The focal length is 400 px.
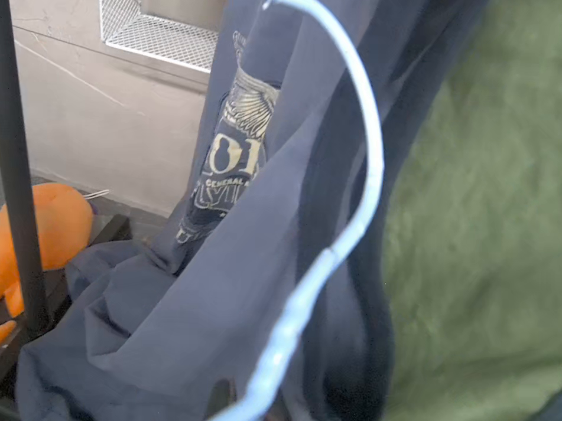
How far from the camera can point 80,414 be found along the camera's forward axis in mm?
385

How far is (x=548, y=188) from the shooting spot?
0.156 metres

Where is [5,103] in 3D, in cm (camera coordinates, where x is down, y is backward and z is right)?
(-7.4, -27.2, -20.3)

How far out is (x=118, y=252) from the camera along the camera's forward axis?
1.697 ft

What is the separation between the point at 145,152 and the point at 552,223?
582mm

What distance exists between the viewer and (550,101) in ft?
0.506

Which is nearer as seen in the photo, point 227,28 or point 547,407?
point 547,407

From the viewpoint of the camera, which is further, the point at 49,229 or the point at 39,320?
the point at 49,229

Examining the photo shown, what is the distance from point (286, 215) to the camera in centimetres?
15.7

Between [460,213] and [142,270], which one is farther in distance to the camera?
[142,270]

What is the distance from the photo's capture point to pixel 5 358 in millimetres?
396

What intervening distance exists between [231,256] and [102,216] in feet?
1.669

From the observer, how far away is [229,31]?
32.7cm

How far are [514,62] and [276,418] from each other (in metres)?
0.158

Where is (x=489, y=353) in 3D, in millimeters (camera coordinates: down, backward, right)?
(54, -176, 85)

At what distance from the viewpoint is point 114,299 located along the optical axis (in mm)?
393

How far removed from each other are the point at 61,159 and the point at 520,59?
0.691m

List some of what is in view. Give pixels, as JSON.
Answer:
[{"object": "bare light blue hanger", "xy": [334, 255]}]
